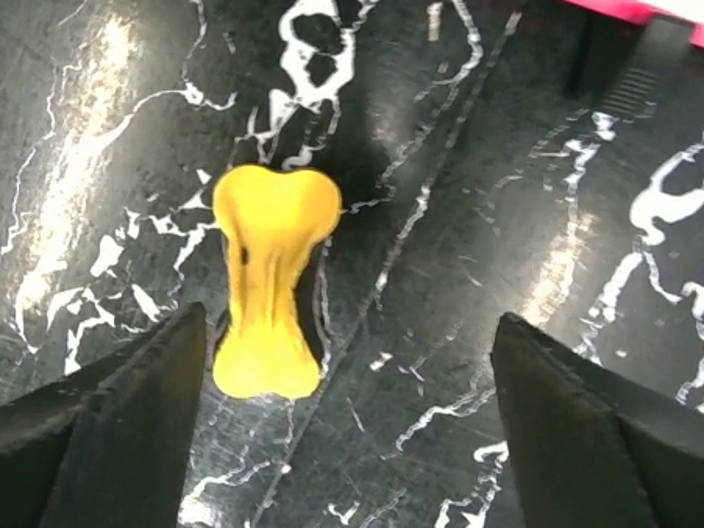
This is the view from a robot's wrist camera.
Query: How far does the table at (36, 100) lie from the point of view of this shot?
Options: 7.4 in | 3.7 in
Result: 7.4 in
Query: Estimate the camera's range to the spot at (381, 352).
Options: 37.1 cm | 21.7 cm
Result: 21.7 cm
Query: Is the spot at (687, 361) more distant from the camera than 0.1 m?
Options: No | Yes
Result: Yes
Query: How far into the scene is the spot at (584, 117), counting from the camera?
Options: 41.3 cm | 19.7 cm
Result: 19.7 cm
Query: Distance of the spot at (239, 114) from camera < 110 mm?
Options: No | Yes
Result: No
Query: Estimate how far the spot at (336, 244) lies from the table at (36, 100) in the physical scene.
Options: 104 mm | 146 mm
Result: 104 mm
